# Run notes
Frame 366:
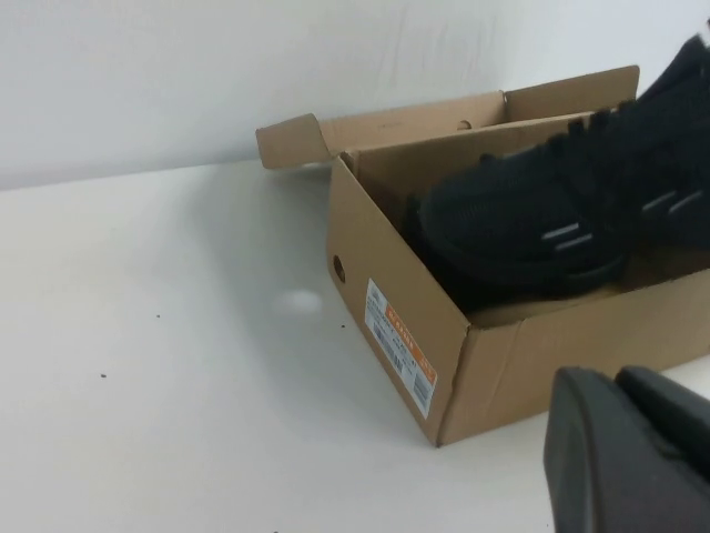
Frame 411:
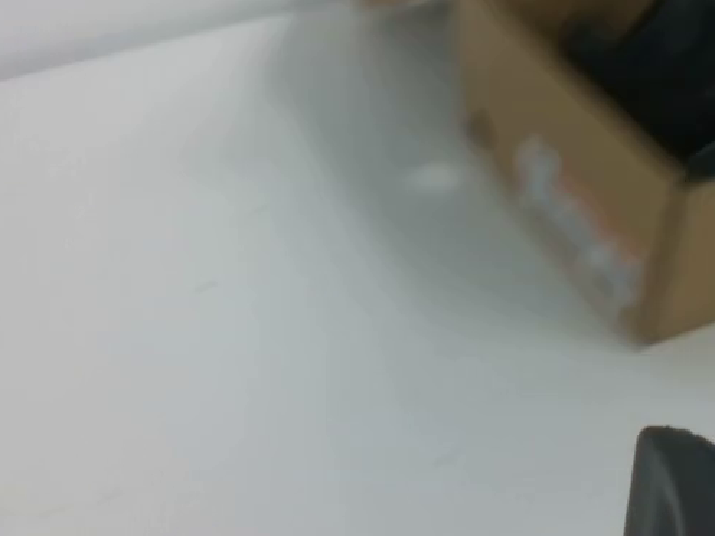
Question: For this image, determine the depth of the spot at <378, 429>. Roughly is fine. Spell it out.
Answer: forty-five centimetres

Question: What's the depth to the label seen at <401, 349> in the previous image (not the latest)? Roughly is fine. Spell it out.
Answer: fifty centimetres

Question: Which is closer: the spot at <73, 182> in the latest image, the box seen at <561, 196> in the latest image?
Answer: the box seen at <561, 196> in the latest image

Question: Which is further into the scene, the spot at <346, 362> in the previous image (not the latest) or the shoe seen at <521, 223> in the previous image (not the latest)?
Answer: the spot at <346, 362> in the previous image (not the latest)

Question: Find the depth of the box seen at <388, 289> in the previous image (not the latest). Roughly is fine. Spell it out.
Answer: fifty centimetres

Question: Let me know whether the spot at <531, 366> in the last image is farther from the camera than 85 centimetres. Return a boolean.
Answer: false

